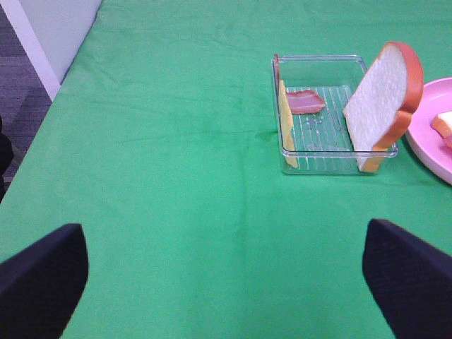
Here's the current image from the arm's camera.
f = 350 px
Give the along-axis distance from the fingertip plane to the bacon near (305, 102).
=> 407 millimetres
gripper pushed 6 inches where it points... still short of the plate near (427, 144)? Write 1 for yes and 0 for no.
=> 1
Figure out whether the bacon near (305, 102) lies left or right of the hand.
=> Right
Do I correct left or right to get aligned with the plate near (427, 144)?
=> Right
